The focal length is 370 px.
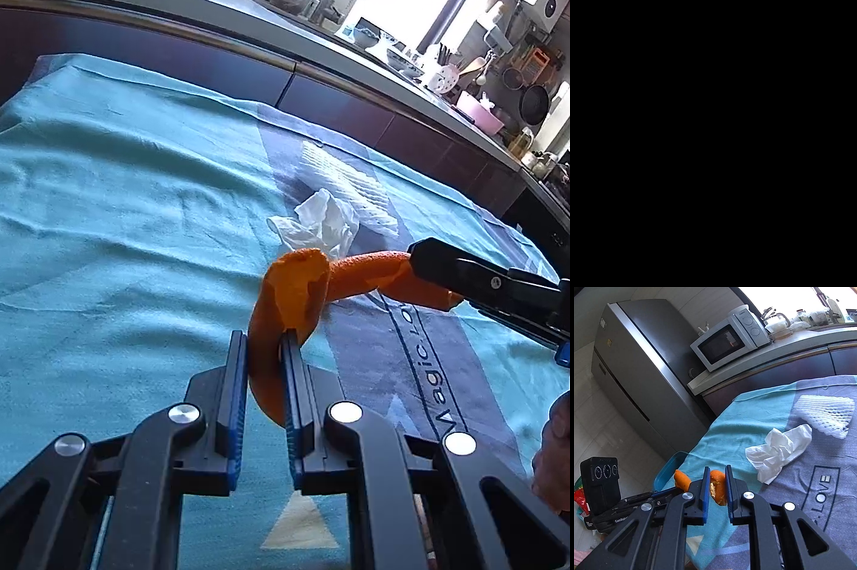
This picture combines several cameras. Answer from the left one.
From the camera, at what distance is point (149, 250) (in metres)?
0.199

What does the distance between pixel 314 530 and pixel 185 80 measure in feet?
2.152

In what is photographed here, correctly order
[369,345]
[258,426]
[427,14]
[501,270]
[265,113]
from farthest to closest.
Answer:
[427,14]
[265,113]
[369,345]
[258,426]
[501,270]

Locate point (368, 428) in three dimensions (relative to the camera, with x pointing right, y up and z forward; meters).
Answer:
(0.019, -0.032, 0.078)

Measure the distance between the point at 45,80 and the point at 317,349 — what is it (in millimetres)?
319

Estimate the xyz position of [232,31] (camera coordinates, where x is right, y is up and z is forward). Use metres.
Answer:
(-0.086, 0.438, 0.539)

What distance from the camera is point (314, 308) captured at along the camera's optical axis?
12.4 centimetres

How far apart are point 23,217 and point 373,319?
0.776 ft

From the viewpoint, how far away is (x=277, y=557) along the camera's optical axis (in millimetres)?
128

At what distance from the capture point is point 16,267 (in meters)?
0.146

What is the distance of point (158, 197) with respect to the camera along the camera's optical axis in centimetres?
23.4

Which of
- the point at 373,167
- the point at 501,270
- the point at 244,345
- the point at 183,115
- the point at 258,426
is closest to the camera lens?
the point at 244,345

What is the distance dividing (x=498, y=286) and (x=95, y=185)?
0.233 metres

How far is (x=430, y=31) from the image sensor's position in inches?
57.82

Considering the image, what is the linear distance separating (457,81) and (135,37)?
162.3 cm

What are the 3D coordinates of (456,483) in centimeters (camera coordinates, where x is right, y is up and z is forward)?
(3.3, -3.9, 5.9)

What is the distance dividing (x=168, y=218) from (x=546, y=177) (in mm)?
2158

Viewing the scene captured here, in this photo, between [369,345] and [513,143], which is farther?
[513,143]

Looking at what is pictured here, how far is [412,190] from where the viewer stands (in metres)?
0.505

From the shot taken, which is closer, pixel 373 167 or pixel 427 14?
pixel 373 167

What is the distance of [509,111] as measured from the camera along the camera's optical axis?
5.698 feet

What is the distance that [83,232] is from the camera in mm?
180

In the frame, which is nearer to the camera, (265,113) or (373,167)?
(265,113)
